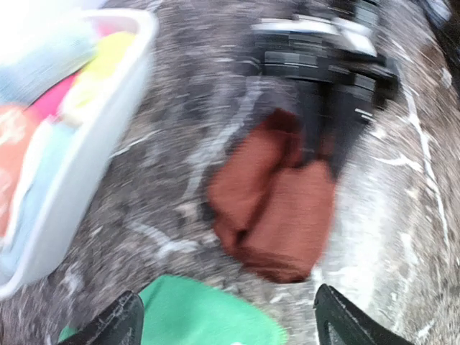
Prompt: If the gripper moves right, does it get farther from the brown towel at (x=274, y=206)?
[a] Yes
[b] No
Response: [b] No

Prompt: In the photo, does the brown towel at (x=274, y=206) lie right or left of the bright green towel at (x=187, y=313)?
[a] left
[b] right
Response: [b] right

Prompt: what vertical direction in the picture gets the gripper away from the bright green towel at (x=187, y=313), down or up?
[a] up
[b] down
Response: [a] up

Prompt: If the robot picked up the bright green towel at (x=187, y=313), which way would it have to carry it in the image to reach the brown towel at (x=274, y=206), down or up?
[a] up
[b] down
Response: [a] up

